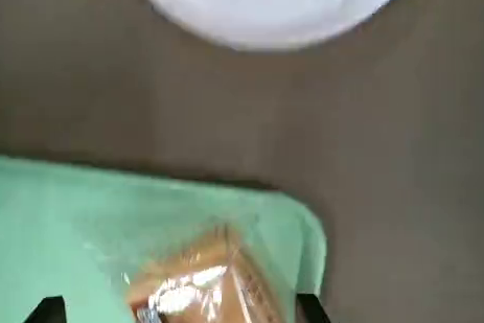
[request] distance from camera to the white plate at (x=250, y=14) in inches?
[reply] 9.0 inches
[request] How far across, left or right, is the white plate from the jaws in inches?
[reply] right by 1.3 inches
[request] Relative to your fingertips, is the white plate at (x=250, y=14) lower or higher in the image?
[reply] higher
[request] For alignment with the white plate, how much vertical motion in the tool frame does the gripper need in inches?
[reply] up by 5.0 inches
